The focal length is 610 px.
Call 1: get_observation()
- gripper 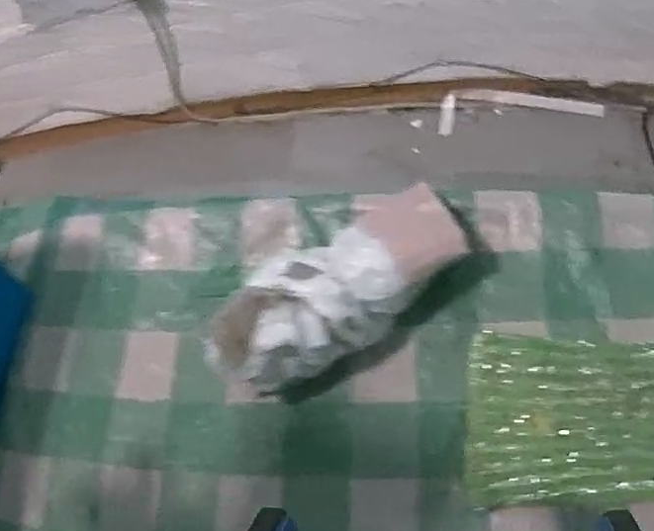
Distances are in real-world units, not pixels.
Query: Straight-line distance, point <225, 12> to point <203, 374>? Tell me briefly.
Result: Estimated: 67.8 centimetres.
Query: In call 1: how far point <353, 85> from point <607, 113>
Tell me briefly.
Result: Best guess: 37.7 centimetres.
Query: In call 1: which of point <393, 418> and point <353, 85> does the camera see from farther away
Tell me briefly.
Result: The more distant is point <353, 85>.
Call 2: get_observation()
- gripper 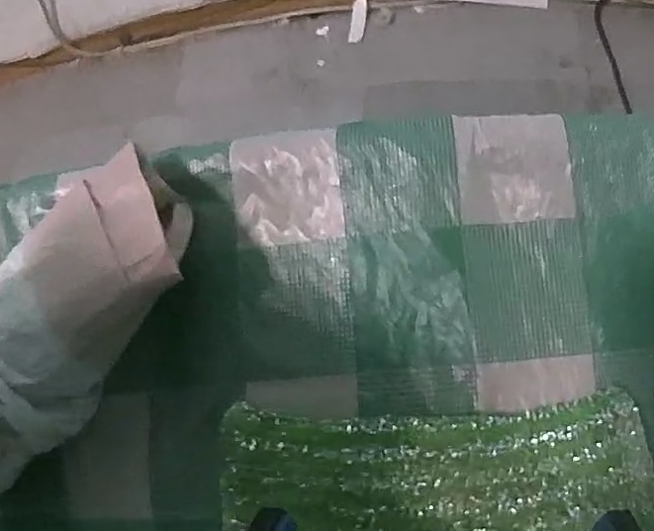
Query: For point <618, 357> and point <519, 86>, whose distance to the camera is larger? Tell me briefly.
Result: Point <519, 86> is deeper.
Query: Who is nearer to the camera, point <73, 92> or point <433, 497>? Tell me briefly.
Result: The closer one is point <433, 497>.
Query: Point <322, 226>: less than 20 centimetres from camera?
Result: yes
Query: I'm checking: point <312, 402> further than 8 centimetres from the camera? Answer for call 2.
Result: yes
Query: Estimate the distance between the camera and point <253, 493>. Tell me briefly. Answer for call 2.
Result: I'd estimate 14.5 centimetres.
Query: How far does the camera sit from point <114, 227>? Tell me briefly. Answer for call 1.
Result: Looks like 33.6 centimetres.
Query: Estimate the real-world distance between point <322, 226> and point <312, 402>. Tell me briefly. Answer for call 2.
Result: Straight line: 4.5 centimetres.
